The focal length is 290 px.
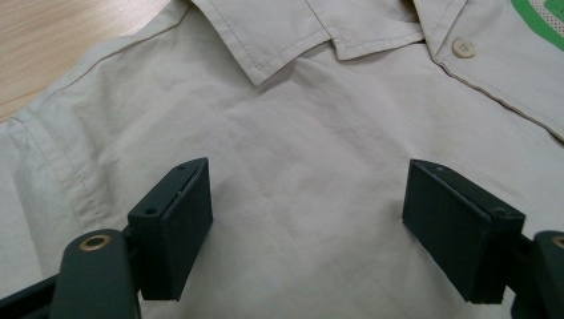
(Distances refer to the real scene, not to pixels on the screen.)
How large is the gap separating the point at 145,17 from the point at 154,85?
0.060 metres

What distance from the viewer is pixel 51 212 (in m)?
0.093

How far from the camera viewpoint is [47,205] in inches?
3.71

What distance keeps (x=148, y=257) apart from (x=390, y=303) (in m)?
0.068

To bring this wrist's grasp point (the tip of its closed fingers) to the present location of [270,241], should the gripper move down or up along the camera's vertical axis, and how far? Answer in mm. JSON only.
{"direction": "down", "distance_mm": 19}

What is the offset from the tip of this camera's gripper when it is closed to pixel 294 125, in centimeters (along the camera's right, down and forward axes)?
(-0.4, -2.1, 0.4)

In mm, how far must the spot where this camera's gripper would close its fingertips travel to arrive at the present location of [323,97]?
36

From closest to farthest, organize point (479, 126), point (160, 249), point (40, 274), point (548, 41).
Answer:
point (160, 249), point (40, 274), point (479, 126), point (548, 41)

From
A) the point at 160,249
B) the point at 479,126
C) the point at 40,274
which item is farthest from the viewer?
the point at 479,126

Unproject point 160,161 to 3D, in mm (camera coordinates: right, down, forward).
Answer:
(-47, 1, 111)

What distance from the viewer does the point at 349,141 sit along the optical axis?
114 millimetres

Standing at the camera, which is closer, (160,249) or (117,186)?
(160,249)

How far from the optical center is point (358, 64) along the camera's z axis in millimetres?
131

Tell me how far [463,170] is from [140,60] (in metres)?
0.146

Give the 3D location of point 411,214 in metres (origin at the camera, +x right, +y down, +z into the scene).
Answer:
(0.040, 0.017, 0.089)

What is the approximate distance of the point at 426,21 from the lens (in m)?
0.135

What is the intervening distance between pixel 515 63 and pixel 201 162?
5.73 inches

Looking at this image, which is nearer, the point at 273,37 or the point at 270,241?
the point at 270,241

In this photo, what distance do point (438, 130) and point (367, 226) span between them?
50mm

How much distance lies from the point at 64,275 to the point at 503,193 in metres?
0.121

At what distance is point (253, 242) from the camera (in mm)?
95

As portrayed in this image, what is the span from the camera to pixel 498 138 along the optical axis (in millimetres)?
107

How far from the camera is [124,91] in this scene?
0.412 feet

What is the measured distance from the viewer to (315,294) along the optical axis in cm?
8.6

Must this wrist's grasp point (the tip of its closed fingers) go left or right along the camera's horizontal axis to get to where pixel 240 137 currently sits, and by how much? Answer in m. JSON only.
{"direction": "left", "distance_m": 0.026}

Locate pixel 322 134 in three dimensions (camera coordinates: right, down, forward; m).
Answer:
(0.016, -0.010, 0.116)

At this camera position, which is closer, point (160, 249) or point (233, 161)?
point (160, 249)
